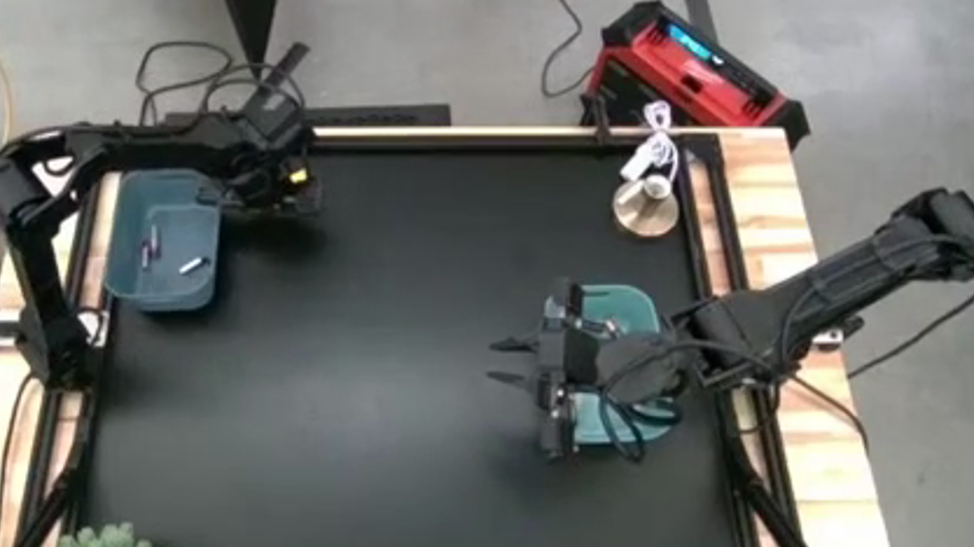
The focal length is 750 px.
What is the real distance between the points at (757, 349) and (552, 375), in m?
0.19
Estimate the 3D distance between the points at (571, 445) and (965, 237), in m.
0.42
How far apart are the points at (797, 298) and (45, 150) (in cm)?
75.1
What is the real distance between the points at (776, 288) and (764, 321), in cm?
3.5
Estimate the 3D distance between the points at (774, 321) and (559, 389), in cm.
20.6
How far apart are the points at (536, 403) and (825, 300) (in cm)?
28.6
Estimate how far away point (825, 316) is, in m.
0.83
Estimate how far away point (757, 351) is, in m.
0.68
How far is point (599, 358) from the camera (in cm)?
74.5
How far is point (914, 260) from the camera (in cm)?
66.3
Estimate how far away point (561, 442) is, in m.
0.74
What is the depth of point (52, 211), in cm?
71.9
